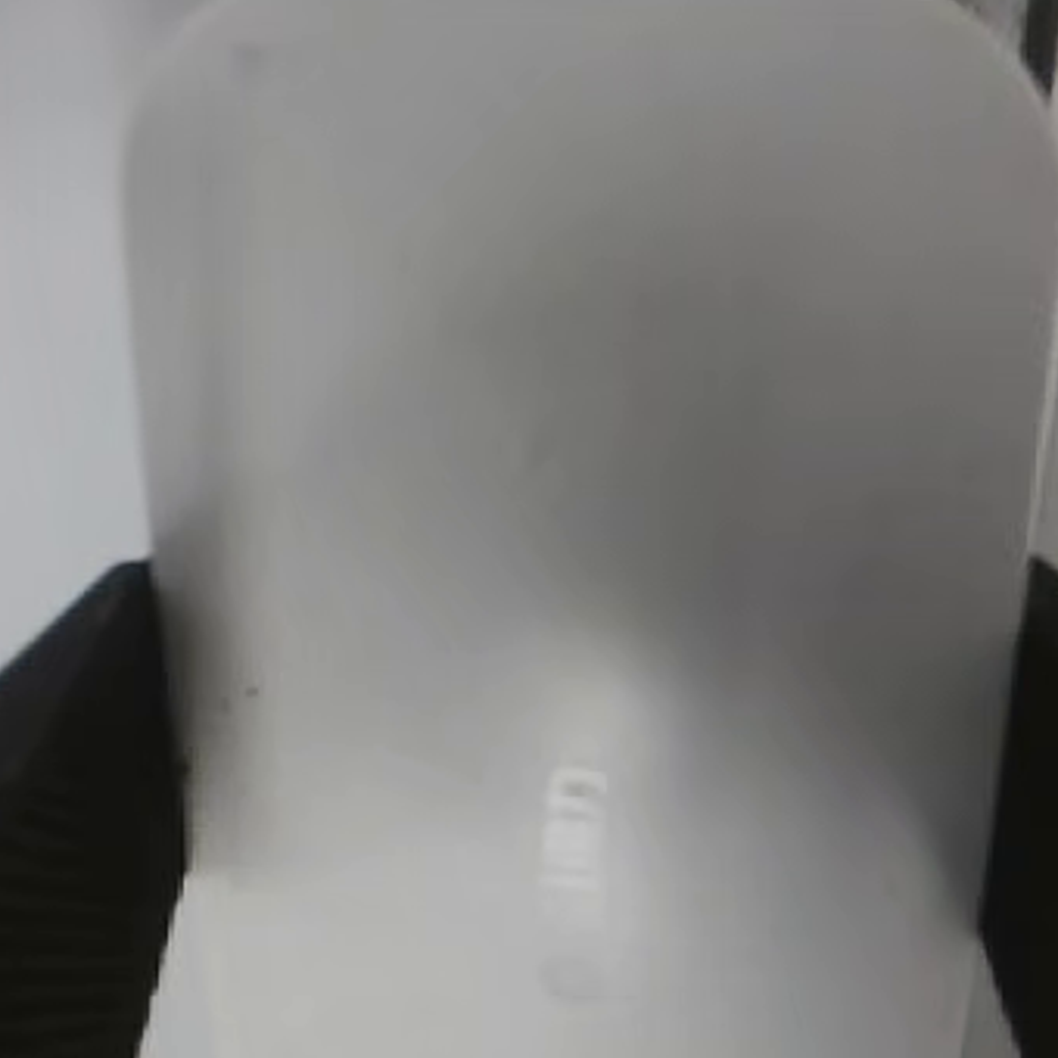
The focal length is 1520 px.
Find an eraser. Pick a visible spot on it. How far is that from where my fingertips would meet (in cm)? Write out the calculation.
Where the fingertips would meet: at (574, 661), depth ≈ 12.1 cm
Eraser: at (583, 275), depth ≈ 10.4 cm
Forward = object depth - fingertip depth = 10.4 - 12.1 = -1.7 cm
Right of the fingertips ≈ 0.1 cm
Down from the fingertips ≈ -3.0 cm
Total distance = √(forward² + right² + down²) = √((-1.7)² + 0.1² + (-3.0)²) = 3.4 cm
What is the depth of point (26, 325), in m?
0.168
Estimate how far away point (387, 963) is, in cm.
12.3
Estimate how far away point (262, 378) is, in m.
0.107
